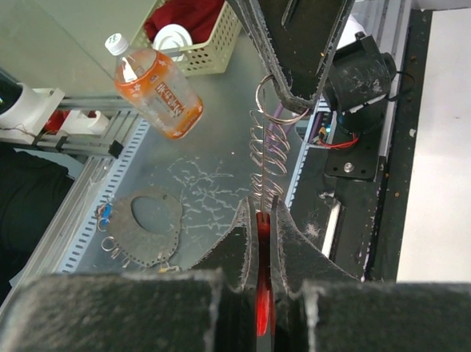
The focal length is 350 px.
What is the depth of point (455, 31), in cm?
56.1
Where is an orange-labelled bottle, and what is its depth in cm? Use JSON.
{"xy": [152, 84], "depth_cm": 54.1}
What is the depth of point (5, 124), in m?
0.765
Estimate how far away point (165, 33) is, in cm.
73.1
